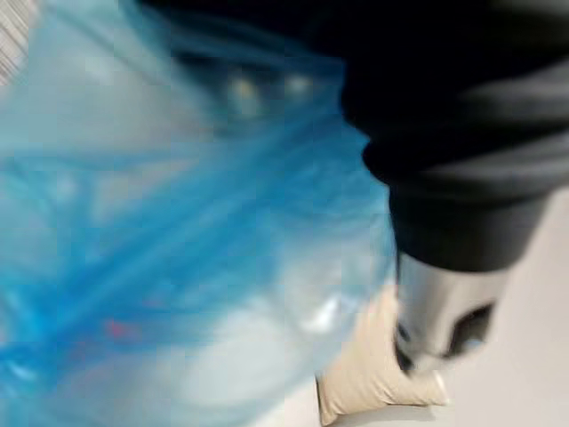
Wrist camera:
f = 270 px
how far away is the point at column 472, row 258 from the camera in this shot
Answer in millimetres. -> 81
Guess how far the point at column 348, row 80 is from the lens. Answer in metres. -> 0.07
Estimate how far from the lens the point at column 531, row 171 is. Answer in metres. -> 0.07
